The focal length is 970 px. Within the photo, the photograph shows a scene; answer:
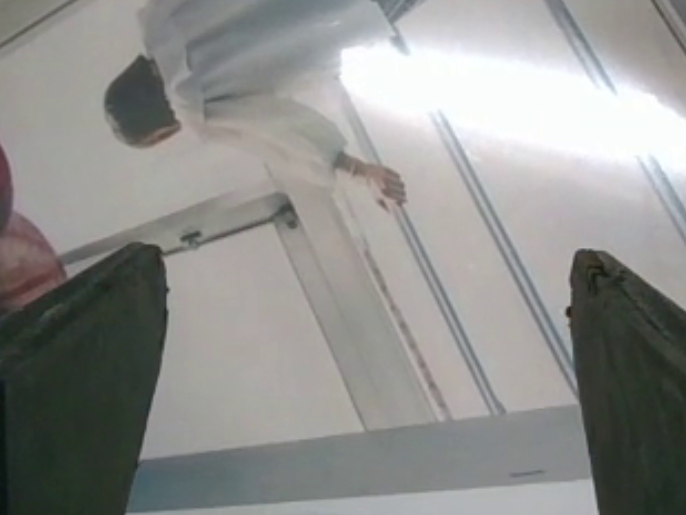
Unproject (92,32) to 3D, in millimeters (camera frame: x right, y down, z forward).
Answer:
(-71, -64, 273)

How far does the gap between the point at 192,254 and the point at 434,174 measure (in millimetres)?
91

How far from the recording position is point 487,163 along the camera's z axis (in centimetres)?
21.4

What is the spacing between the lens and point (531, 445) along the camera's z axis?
237 millimetres

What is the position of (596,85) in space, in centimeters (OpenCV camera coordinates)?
(5.2, -3.5, 19.1)

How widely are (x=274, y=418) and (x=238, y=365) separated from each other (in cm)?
1.9

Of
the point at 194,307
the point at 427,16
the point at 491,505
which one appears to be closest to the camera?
the point at 427,16

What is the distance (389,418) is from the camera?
262 mm

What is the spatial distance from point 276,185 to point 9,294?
0.464 feet

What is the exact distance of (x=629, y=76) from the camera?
0.610ft

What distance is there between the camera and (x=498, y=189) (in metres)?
0.21

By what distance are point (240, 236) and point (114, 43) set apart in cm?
6.5

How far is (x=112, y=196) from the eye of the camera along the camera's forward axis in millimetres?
296

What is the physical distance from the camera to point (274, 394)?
0.29 metres

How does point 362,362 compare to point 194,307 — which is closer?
point 362,362

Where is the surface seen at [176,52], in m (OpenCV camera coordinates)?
(-0.044, -0.055, 0.257)

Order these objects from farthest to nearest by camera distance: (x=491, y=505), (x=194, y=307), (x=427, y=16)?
(x=194, y=307), (x=491, y=505), (x=427, y=16)

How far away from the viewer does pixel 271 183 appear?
0.26 meters

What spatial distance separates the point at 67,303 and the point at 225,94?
145 millimetres

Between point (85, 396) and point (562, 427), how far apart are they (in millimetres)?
142

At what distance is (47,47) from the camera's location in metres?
0.29
